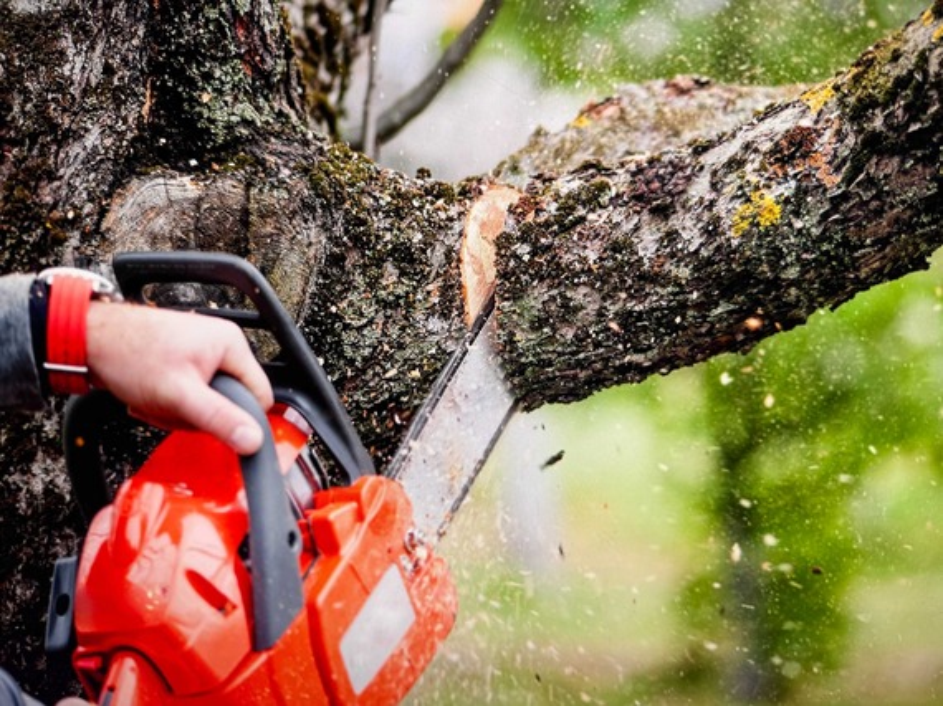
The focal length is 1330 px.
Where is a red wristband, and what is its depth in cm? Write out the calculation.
Position in the image: (68, 334)
Edge pixels: (65, 394), (70, 275)
Size in the image = sqrt((70 - 65)^2 + (394 - 275)^2) = 119 px
Actual size: about 6.0 cm
Depth = focal length * actual size / size in the image = 1330 * 6.0 / 119 = 67.1 cm
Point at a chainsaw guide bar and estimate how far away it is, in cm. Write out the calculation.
Position in the image: (455, 430)
Edge pixels: (419, 529), (493, 298)
Size in the image = sqrt((493 - 419)^2 + (529 - 298)^2) = 243 px
Actual size: about 17.3 cm
Depth = focal length * actual size / size in the image = 1330 * 17.3 / 243 = 94.7 cm
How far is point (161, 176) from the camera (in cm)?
91.8
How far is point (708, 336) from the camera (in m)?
0.923
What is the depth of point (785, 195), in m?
0.840
